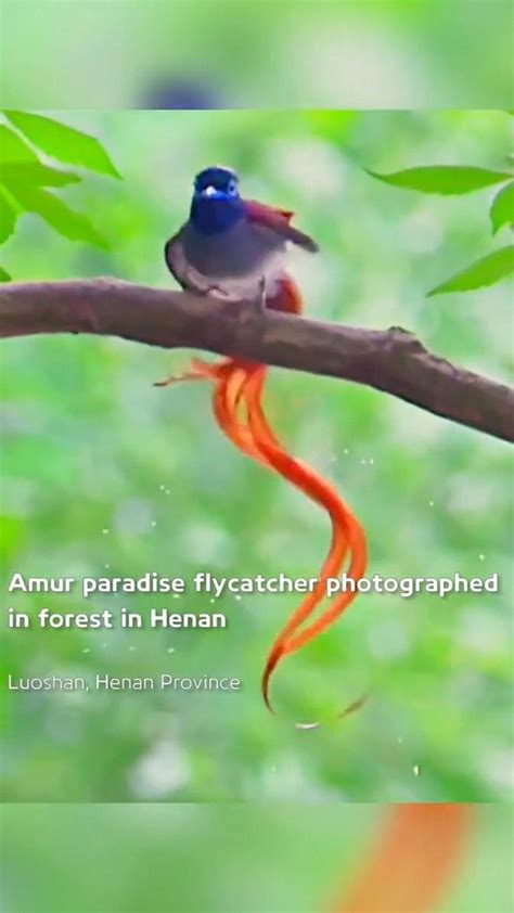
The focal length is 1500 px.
<question>Can you estimate how far the green leaf located at x=58, y=215 is from the perched bird located at x=260, y=274? [centimetres]</question>
<answer>13.3 cm.</answer>
<question>How far back from the lens is the perched bird located at x=260, y=274? [centimetres]</question>
<answer>93.2 cm.</answer>
<question>Tell me how far into the scene the green leaf located at x=58, y=215 sits, measured from the camera. [centimetres]</question>
<answer>93.9 cm.</answer>
